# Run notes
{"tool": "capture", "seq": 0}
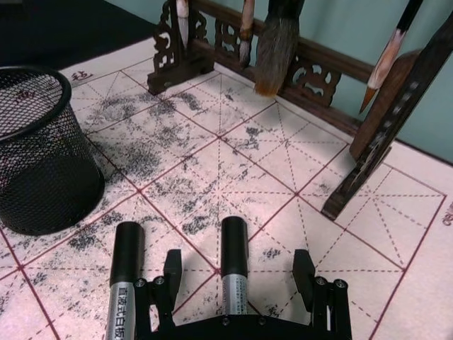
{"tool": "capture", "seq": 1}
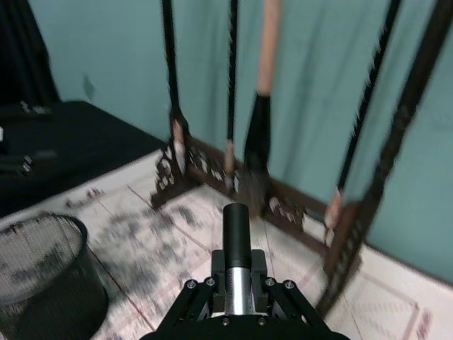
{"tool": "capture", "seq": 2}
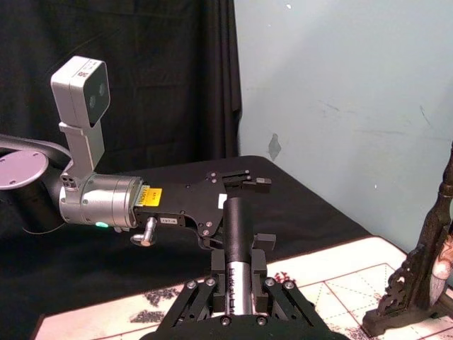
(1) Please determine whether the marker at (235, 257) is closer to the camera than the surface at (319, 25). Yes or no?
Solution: yes
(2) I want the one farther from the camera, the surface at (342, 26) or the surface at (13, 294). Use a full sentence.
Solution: Of the surface at (342, 26) and the surface at (13, 294), the one farther from the camera is the surface at (342, 26).
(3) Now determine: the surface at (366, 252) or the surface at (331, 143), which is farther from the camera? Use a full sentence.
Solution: In terms of distance to the camera, between the surface at (366, 252) and the surface at (331, 143) the larger belongs to the surface at (331, 143).
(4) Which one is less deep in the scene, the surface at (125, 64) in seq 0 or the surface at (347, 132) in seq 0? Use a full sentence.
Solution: In the depth comparison of the surface at (125, 64) in seq 0 and the surface at (347, 132) in seq 0, the closer one is the surface at (347, 132) in seq 0.
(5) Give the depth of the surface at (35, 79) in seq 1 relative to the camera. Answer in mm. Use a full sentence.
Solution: The camera depth at the surface at (35, 79) in seq 1 is 864 mm.
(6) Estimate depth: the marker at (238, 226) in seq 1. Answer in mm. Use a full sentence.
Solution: As far as I can tell, the marker at (238, 226) in seq 1 is 167 mm from the camera.
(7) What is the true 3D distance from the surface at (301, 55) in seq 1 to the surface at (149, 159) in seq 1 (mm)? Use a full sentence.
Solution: Measured point to point, the surface at (301, 55) in seq 1 and the surface at (149, 159) in seq 1 are 262 mm apart.
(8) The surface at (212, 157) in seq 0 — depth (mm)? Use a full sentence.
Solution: From where the picture was taken, the surface at (212, 157) in seq 0 is about 280 mm away.
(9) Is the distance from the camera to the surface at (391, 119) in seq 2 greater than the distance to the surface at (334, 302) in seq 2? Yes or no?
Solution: yes
